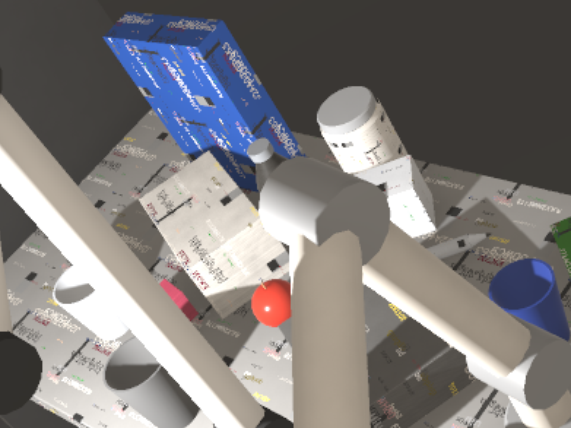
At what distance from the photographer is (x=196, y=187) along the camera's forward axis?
5.380ft

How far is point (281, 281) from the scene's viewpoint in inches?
59.19

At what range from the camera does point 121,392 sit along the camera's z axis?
1411mm

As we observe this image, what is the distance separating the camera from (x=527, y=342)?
1.115 meters

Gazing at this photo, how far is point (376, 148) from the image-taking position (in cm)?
152.4

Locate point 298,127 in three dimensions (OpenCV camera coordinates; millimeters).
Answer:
(31, -203, 2898)

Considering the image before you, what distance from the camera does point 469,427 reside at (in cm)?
127.7

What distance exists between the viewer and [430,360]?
1282 mm

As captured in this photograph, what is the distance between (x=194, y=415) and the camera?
147.7 cm

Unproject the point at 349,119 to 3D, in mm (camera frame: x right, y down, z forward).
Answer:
(79, -116, 1502)

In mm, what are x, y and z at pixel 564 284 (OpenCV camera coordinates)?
(311, 78, 1355)

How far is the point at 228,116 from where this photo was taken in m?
1.611
